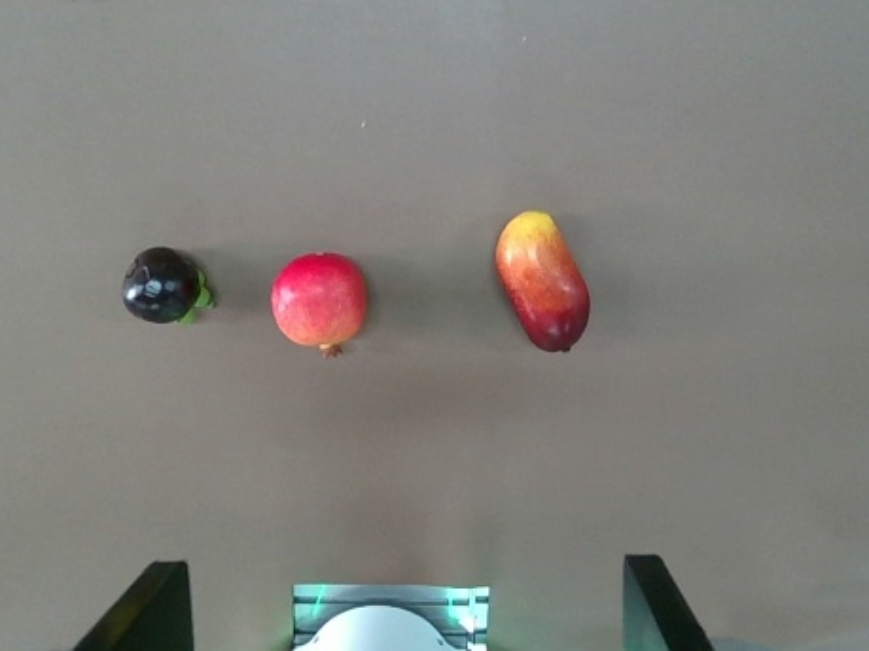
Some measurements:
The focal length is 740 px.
### To grab the red fruit at pixel 320,294, should the gripper head left or right in the camera's view?
left

### Would light from a torch held at the red-yellow fruit at pixel 534,262 have to travel left or right across the picture to reach the red fruit at pixel 320,294?
left

### Which edge of the image, right or left, is the gripper closer to than the red-yellow fruit at pixel 534,262 is?
left

